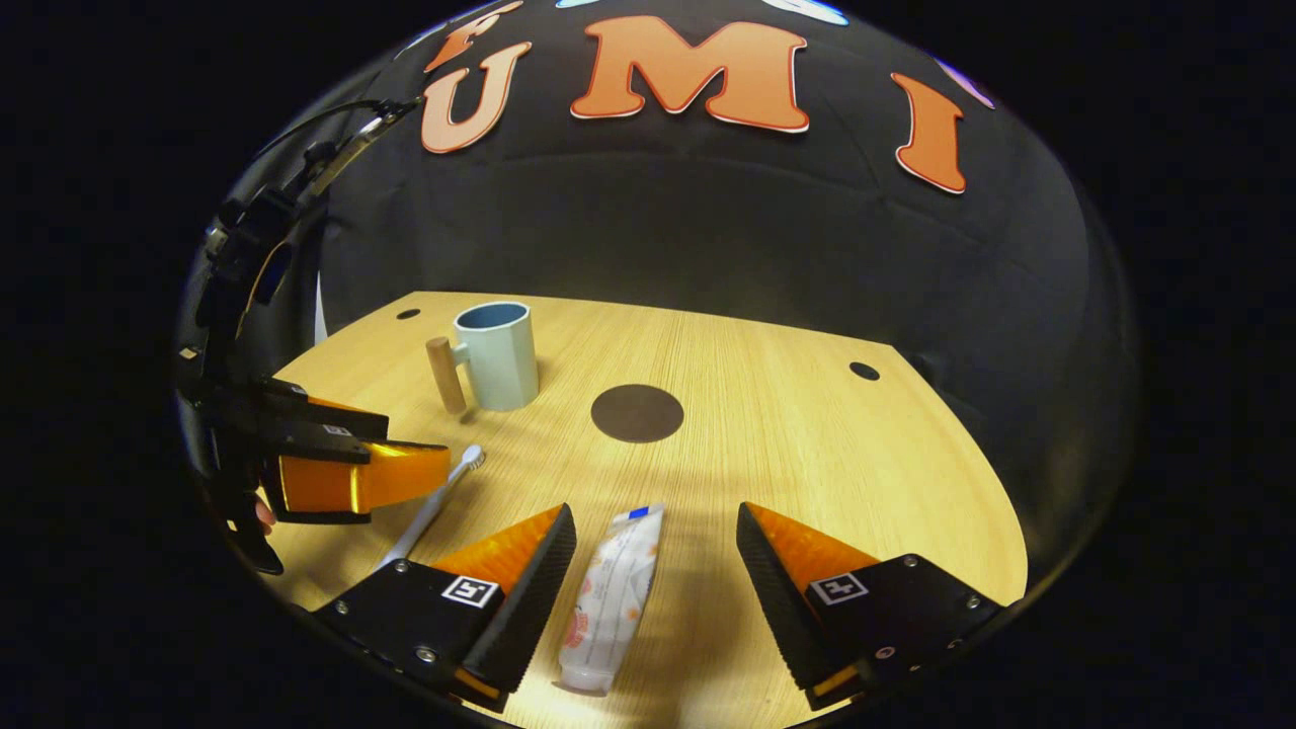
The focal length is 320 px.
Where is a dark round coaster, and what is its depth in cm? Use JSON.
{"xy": [636, 412], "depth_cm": 30.1}
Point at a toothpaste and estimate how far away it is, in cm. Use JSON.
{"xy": [608, 597], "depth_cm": 13.0}
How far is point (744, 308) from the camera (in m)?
0.49
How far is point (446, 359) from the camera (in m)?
0.22
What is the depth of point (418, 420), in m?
0.26
